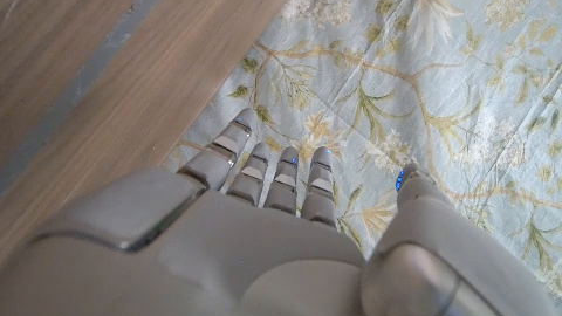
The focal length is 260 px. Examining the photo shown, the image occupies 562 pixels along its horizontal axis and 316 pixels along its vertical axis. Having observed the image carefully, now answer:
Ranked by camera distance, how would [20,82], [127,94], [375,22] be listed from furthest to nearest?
[375,22], [127,94], [20,82]

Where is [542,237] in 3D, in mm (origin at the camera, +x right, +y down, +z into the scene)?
(527, 147, 481)

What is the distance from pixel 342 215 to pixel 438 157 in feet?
0.677

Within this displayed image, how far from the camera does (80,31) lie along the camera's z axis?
0.176 metres

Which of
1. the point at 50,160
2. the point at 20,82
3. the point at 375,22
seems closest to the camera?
the point at 20,82

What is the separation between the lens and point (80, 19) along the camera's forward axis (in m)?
0.171

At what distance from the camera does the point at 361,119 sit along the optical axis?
47.2 centimetres

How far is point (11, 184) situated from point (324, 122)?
392mm

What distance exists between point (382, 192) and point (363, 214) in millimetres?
53

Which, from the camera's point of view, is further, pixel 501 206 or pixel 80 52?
pixel 501 206

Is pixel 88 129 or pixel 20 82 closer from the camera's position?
pixel 20 82

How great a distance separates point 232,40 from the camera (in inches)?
14.76

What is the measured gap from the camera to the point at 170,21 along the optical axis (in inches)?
9.50

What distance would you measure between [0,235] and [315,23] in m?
0.464

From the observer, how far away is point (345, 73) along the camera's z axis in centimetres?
46.5

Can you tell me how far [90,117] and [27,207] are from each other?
0.088 m

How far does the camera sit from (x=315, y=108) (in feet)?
1.549

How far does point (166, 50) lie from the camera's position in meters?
0.263

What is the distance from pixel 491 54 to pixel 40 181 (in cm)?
66.2

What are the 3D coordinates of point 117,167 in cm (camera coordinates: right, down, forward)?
(-19.4, 1.0, 33.3)

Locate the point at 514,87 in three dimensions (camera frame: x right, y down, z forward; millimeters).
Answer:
(451, -126, 457)

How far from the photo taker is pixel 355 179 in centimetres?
48.2

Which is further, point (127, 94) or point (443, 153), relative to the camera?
point (443, 153)
